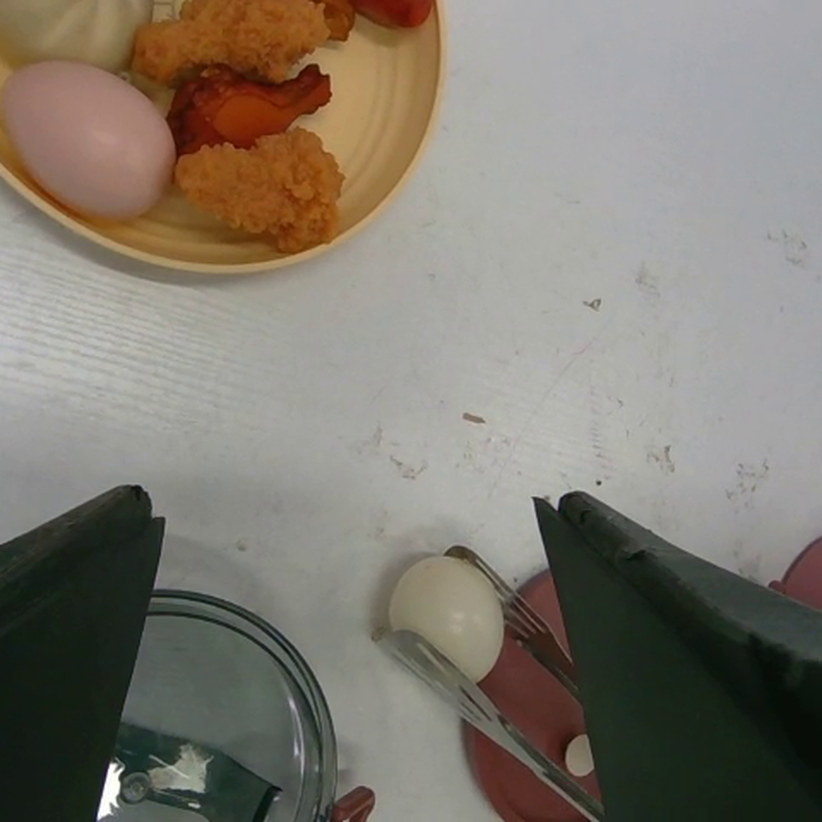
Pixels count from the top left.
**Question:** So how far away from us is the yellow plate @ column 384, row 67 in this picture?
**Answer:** around 31.9 centimeters

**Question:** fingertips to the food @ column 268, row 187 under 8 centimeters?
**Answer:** no

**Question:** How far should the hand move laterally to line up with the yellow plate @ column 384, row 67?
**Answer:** right: 0.5 centimeters

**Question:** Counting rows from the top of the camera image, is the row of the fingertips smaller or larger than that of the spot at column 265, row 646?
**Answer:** smaller

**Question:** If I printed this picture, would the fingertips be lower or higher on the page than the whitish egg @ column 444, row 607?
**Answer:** higher

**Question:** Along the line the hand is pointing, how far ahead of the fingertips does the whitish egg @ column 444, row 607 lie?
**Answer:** around 5.5 centimeters

